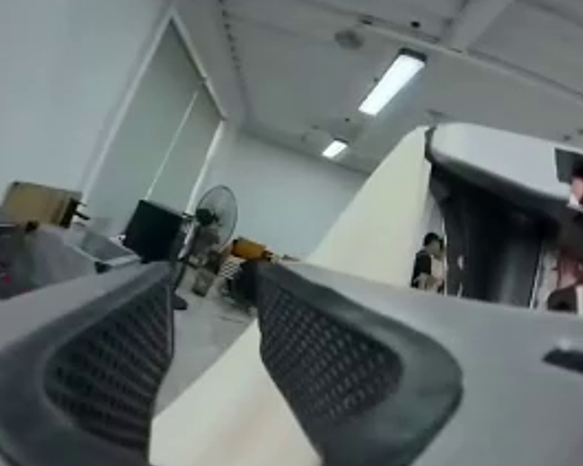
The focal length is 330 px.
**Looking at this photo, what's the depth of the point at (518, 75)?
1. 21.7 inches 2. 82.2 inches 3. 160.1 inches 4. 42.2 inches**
2. 82.2 inches

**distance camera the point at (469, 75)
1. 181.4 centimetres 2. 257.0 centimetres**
2. 257.0 centimetres

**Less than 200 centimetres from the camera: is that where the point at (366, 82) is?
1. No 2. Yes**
1. No

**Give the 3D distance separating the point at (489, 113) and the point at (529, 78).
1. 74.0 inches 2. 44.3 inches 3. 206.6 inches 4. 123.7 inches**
2. 44.3 inches

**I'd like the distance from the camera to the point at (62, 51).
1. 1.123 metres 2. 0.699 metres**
1. 1.123 metres

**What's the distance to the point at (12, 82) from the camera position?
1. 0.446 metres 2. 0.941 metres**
2. 0.941 metres

